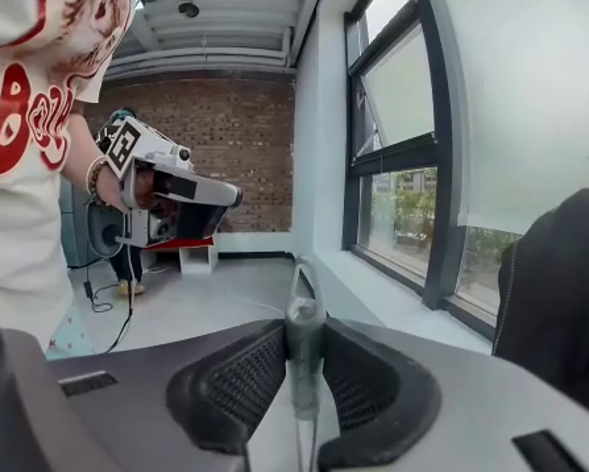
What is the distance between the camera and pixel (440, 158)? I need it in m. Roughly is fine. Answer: 0.68 meters
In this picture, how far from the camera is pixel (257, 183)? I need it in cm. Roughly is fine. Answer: 273 centimeters
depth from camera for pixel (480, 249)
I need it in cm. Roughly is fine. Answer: 61 centimeters
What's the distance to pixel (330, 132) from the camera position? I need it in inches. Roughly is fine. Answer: 61 inches
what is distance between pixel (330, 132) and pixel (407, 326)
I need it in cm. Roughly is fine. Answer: 153 centimeters
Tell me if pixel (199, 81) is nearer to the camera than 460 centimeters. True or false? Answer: true
